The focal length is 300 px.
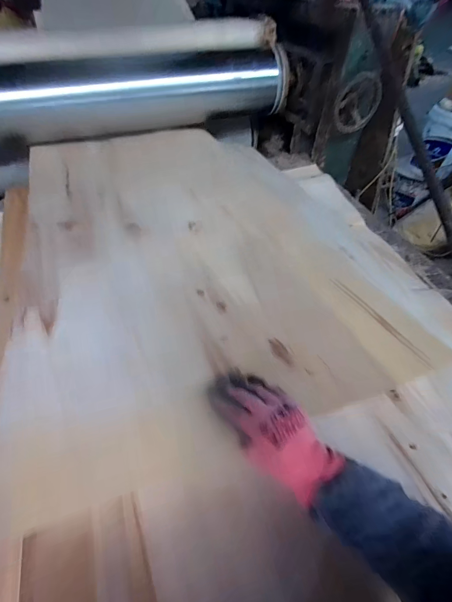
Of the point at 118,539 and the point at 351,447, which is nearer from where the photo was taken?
the point at 118,539

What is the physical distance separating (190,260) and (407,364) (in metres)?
0.44

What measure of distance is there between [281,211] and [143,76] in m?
0.76

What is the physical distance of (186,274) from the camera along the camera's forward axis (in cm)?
60.1

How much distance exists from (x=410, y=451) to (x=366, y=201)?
1227mm

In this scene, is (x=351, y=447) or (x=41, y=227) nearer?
(x=351, y=447)

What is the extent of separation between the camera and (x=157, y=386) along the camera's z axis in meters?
0.42

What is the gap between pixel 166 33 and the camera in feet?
3.42

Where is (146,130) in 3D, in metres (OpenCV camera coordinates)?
(-0.318, -0.686, 1.191)

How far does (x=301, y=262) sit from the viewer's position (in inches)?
24.24

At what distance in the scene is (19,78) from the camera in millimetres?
907

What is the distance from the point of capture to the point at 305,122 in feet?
3.97

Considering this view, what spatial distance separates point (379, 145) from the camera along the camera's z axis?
45.07 inches

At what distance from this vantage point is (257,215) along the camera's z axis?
2.410 feet

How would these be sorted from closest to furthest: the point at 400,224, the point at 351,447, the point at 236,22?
the point at 351,447 → the point at 236,22 → the point at 400,224

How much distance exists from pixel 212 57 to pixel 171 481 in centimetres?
125.9

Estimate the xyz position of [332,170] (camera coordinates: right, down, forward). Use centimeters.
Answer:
(42.2, -51.8, 117.8)

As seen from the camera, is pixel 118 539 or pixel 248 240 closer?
pixel 118 539

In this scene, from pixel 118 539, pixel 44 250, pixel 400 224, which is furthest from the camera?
pixel 400 224

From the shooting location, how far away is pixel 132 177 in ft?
3.15

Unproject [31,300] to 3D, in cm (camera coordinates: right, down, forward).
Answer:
(-33.8, -0.1, 51.6)

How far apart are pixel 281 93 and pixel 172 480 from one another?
124.1 centimetres

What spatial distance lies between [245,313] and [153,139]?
97.5 cm
